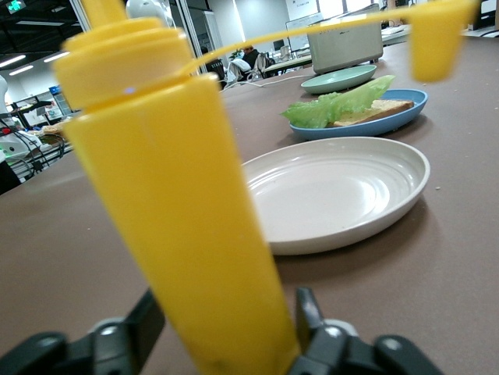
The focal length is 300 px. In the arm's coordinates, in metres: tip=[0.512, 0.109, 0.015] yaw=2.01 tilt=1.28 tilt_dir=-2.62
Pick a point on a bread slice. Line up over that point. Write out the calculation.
Bread slice: at (382, 108)
Where the gripper would land: (243, 327)
Gap right in the image ≈ 0.205 m
Gap up in the image ≈ 0.306 m
Image right, in the arm's axes = (cos(yaw), sin(yaw)) = (cos(2.01), sin(2.01)) = (-0.425, 0.905)
Image up, in the arm's axes = (-sin(yaw), cos(yaw)) = (-0.905, -0.425)
Move = gap right × image right + gap up × image up = 0.205 × (-0.425, 0.905) + 0.306 × (-0.905, -0.425) = (-0.364, 0.055) m
Target = tip + move = (0.512, 0.109) + (-0.364, 0.055) = (0.148, 0.164) m
Distance to move = √((-0.364)² + 0.055²) = 0.368 m
Lined up before moving (within 0.02 m)? 0.368 ≥ 0.02, so no
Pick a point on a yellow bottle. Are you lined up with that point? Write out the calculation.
Yellow bottle: at (151, 136)
Where the gripper would land: (243, 327)
Gap right in the image ≈ 0.014 m (measured in the arm's xy plane; from this camera angle, the point appears left of the landing spot)
Gap up in the image ≈ -0.052 m (measured in the arm's xy plane; from this camera angle, the point appears above the landing spot)
Image right, in the arm's axes = (cos(yaw), sin(yaw)) = (cos(2.01), sin(2.01)) = (-0.425, 0.905)
Image up, in the arm's axes = (-sin(yaw), cos(yaw)) = (-0.905, -0.425)
Move = gap right × image right + gap up × image up = 0.014 × (-0.425, 0.905) + (-0.052) × (-0.905, -0.425) = (0.041, 0.035) m
Target = tip + move = (0.512, 0.109) + (0.041, 0.035) = (0.553, 0.144) m
Distance to move = √(0.041² + 0.035²) = 0.054 m
Lined up (within 0.02 m)? 0.054 ≥ 0.02, so no
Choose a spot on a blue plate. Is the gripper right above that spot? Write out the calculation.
Blue plate: at (378, 126)
Where the gripper would land: (243, 327)
Gap right in the image ≈ 0.175 m
Gap up in the image ≈ 0.244 m
Image right, in the arm's axes = (cos(yaw), sin(yaw)) = (cos(2.01), sin(2.01)) = (-0.425, 0.905)
Image up, in the arm's axes = (-sin(yaw), cos(yaw)) = (-0.905, -0.425)
Move = gap right × image right + gap up × image up = 0.175 × (-0.425, 0.905) + 0.244 × (-0.905, -0.425) = (-0.295, 0.055) m
Target = tip + move = (0.512, 0.109) + (-0.295, 0.055) = (0.217, 0.164) m
Distance to move = √((-0.295)² + 0.055²) = 0.300 m
Lined up (within 0.02 m)? 0.300 ≥ 0.02, so no
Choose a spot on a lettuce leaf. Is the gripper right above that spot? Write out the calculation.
Lettuce leaf: at (316, 113)
Where the gripper would land: (243, 327)
Gap right in the image ≈ 0.118 m
Gap up in the image ≈ 0.333 m
Image right, in the arm's axes = (cos(yaw), sin(yaw)) = (cos(2.01), sin(2.01)) = (-0.425, 0.905)
Image up, in the arm's axes = (-sin(yaw), cos(yaw)) = (-0.905, -0.425)
Move = gap right × image right + gap up × image up = 0.118 × (-0.425, 0.905) + 0.333 × (-0.905, -0.425) = (-0.352, -0.035) m
Target = tip + move = (0.512, 0.109) + (-0.352, -0.035) = (0.160, 0.074) m
Distance to move = √((-0.352)² + (-0.035)²) = 0.354 m
Lined up (within 0.02 m)? 0.354 ≥ 0.02, so no
